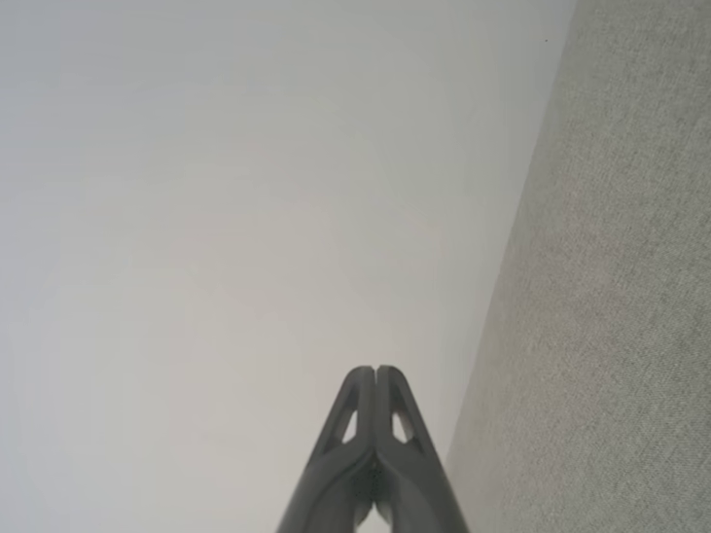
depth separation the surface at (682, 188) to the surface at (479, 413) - 0.19 m.
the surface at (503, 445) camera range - 0.31 m.
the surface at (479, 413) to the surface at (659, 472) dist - 0.21 m.
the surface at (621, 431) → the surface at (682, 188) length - 0.10 m.
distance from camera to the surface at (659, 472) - 0.17 m.
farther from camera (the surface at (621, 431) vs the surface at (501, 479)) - The surface at (501, 479).
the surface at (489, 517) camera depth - 0.32 m.
